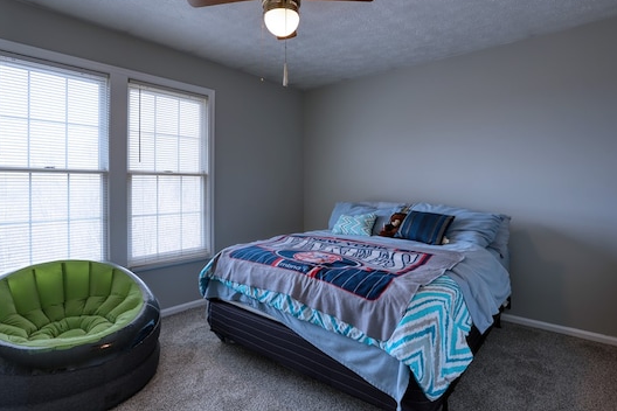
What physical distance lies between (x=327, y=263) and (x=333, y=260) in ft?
0.23

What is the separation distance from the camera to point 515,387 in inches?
88.6

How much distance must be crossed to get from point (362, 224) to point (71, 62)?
2.97m

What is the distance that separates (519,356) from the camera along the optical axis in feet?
8.71

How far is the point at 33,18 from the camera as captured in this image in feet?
7.65

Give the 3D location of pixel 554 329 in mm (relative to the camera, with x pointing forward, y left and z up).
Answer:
(3126, -2146, -1087)

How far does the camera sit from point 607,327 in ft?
9.55

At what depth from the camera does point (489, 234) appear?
9.73 ft

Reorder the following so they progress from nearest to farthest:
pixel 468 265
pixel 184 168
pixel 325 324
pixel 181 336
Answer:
pixel 325 324 → pixel 468 265 → pixel 181 336 → pixel 184 168

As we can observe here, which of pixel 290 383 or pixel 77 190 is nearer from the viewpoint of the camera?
pixel 290 383

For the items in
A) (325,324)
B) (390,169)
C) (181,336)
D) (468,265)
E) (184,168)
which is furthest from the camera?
(390,169)

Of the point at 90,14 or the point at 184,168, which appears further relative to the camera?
the point at 184,168

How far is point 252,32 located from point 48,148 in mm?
1934

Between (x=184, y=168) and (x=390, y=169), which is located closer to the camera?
(x=184, y=168)

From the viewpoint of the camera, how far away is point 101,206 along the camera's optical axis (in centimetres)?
281

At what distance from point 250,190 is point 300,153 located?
1.10m

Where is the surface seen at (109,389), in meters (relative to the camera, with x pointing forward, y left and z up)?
(1.84, 1.13, -1.04)

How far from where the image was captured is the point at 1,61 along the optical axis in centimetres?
222

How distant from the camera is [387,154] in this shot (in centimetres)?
409

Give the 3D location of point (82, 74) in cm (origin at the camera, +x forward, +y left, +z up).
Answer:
(262, 189, 110)

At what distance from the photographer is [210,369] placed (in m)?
2.33

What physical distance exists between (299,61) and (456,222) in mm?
2288

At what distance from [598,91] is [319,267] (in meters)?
2.76
